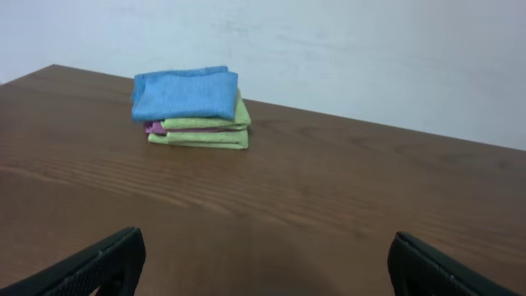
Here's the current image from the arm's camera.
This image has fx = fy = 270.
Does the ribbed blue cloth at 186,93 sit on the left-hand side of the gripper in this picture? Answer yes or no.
Yes.
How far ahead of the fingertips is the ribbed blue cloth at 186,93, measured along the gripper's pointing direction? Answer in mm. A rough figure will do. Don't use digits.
Three hundred sixty-three millimetres.
